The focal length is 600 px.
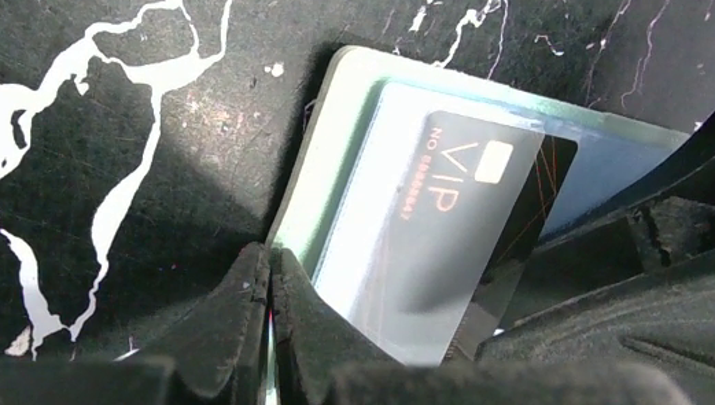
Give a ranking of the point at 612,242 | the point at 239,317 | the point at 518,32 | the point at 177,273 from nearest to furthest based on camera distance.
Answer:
the point at 239,317, the point at 177,273, the point at 518,32, the point at 612,242

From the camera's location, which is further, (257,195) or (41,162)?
(257,195)

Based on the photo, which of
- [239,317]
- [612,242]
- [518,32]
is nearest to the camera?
[239,317]

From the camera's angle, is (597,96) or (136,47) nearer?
(136,47)

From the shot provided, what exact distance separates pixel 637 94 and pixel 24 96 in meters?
0.182

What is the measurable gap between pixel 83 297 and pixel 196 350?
0.062m

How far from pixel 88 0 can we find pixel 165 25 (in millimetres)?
15

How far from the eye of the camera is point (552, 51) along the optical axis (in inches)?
6.81

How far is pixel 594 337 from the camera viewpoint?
15.1 cm

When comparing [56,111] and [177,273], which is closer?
[56,111]

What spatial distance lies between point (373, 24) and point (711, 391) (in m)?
0.117

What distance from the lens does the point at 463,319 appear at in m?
0.185

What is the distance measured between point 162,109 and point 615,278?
0.459 ft

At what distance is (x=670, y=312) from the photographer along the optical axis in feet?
0.483

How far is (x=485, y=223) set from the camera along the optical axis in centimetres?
17.2

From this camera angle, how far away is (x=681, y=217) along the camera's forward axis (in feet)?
0.596

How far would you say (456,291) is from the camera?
17.8 cm

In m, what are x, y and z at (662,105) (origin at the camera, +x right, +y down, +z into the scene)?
(0.102, -0.033, 0.213)

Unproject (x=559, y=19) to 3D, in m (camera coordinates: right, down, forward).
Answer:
(0.055, -0.050, 0.169)

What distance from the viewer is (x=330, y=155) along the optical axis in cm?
14.1

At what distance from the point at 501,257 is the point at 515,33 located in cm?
6.3

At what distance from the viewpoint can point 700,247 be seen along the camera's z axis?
7.24 inches

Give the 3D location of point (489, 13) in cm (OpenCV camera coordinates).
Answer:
(3.3, -4.8, 15.5)
